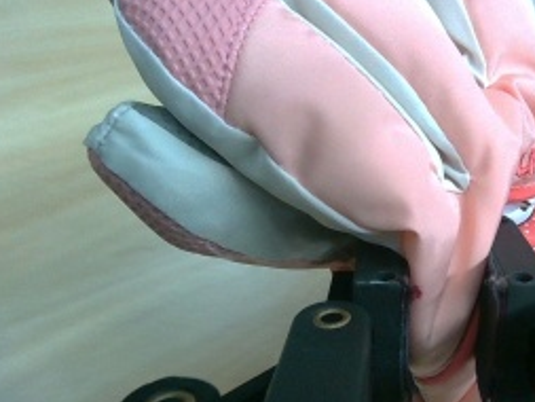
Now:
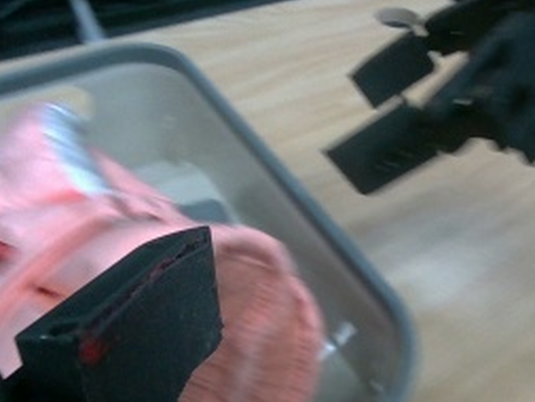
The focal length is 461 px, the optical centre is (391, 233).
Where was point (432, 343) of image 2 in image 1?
out of view
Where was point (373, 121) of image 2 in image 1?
moved
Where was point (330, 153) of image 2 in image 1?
moved
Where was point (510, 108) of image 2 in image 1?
moved
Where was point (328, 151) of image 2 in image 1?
moved
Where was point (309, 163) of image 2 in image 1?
[32, 284]
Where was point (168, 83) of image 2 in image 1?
out of view
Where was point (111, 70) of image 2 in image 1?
out of view
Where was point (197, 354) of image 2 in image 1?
on the gripper
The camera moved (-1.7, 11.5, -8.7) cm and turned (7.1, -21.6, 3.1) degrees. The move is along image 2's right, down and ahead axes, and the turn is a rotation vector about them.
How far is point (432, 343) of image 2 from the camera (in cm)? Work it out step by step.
Match in image 1: out of view, so can't triangulate
Depth by eye ≈ 26.5 cm
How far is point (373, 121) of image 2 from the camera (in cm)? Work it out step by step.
Match in image 1: it moved, so can't triangulate
Depth by eye ≈ 15.9 cm
